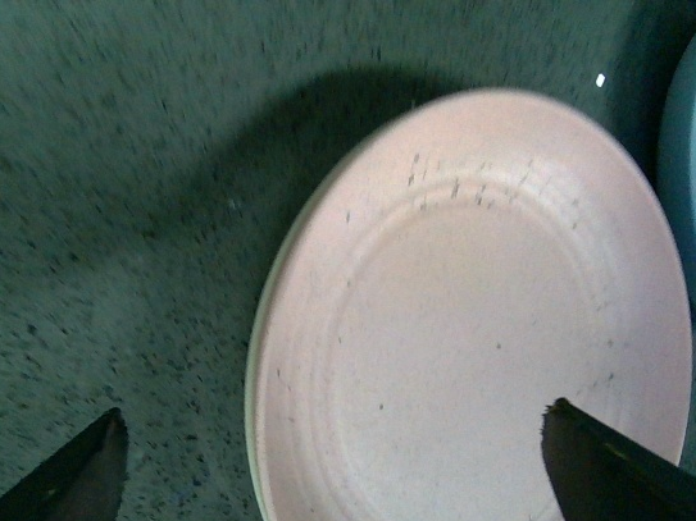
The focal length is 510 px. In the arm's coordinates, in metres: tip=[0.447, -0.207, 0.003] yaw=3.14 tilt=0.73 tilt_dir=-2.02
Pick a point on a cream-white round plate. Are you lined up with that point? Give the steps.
Cream-white round plate: pixel (256, 384)
Where the gripper would land if lowered straight down: (243, 405)
Gap right in the picture ≈ 0.004 m
Gap up in the picture ≈ 0.007 m
Picture right, in the arm's axes = (cos(yaw), sin(yaw)) = (cos(3.14), sin(3.14)) = (-1.000, 0.002)
Picture up, in the arm's axes = (-sin(yaw), cos(yaw)) = (-0.002, -1.000)
Move = gap right × picture right + gap up × picture up = 0.004 × (-1.000, 0.002) + 0.007 × (-0.002, -1.000) = (-0.004, -0.007) m
New position = tip + move = (0.447, -0.207) + (-0.004, -0.007) = (0.443, -0.214) m
Length of the move = √((-0.004)² + (-0.007)²) = 0.008 m
Lined up (within 0.02 m)? 0.008 < 0.02, so yes
